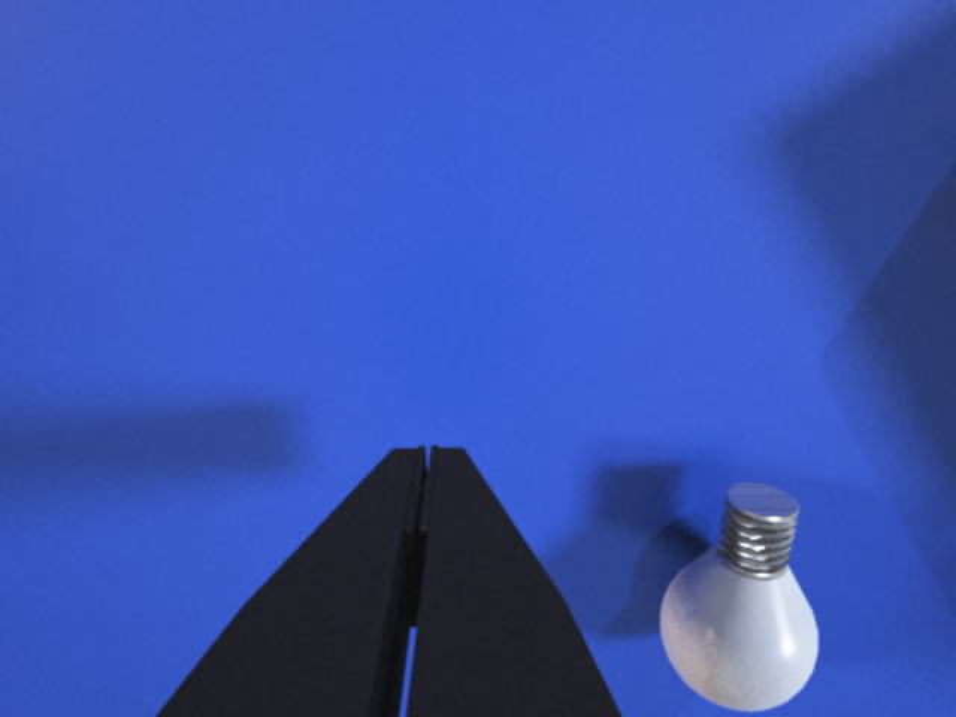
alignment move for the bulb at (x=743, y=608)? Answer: 6.0 cm right, then 2.7 cm down.
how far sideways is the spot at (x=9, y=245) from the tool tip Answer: 8.1 cm left.
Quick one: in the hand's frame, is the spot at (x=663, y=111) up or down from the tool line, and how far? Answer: 6.3 cm up.
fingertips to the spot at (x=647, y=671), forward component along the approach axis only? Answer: 2.5 cm.
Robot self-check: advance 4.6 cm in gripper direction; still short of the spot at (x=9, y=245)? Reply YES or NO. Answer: NO.
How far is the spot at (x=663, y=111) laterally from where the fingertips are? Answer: 4.2 cm right.
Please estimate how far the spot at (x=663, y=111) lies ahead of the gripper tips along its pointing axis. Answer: 2.5 cm.
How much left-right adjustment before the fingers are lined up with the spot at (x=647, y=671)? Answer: 5.1 cm right.
